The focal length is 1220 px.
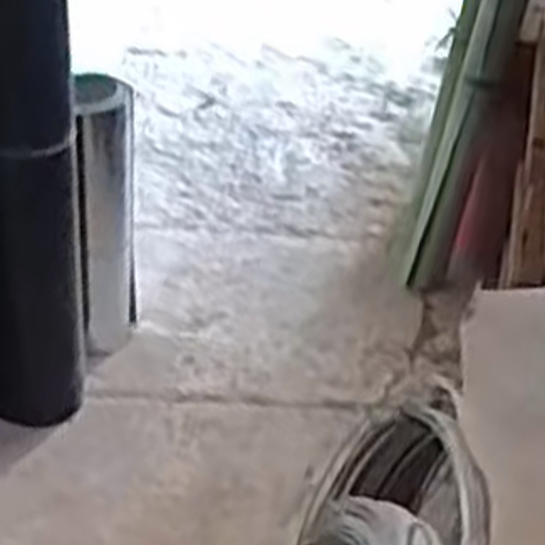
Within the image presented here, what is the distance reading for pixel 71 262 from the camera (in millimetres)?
2175

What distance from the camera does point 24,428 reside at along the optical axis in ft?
7.48

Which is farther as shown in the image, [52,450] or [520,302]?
[52,450]

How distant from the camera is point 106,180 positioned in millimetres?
2167

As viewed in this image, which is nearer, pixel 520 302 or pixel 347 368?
pixel 520 302

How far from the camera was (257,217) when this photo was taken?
9.749ft

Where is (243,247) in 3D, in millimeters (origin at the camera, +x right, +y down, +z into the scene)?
(-67, -59, 2860)

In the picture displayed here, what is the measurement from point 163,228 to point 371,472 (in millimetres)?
1398

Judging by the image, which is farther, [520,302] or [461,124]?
[461,124]

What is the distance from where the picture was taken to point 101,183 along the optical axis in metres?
2.16

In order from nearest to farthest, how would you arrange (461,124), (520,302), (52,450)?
(520,302)
(52,450)
(461,124)

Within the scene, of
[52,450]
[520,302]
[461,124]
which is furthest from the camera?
[461,124]

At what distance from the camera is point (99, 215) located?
7.142 ft

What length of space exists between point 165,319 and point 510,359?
1.83 metres

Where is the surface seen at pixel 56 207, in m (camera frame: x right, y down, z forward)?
(-0.381, -0.115, 2.130)

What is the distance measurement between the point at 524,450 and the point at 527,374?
0.06 metres

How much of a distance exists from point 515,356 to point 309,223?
7.011ft

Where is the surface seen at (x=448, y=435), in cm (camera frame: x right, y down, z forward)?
(20.7, 19.2, 147.8)

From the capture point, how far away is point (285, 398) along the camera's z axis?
247.7cm

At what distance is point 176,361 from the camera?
8.005ft

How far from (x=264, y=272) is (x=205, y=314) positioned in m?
0.21

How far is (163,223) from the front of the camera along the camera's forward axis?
2.93 metres

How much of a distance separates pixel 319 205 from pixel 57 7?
120.1 centimetres
